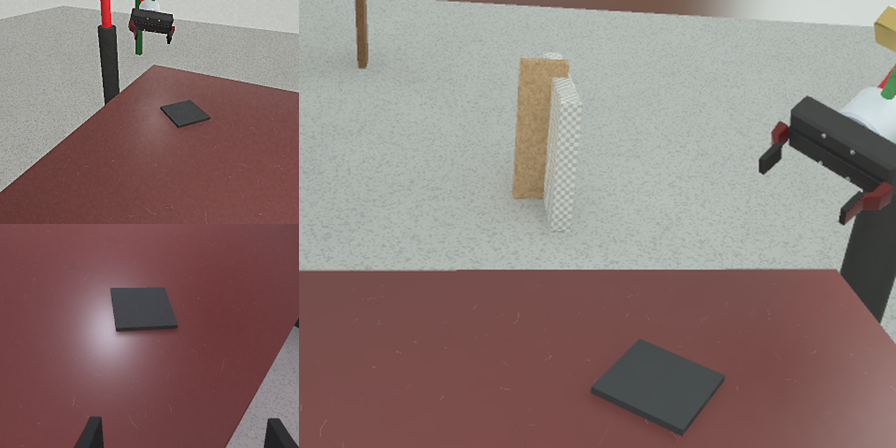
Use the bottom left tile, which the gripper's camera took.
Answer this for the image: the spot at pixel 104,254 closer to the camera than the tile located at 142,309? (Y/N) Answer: N
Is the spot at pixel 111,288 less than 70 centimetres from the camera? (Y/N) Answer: Y
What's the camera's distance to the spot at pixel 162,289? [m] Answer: 0.412
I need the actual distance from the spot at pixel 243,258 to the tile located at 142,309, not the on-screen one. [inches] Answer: 11.3
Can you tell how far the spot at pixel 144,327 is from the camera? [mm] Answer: 354
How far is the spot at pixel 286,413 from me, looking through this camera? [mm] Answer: 1179
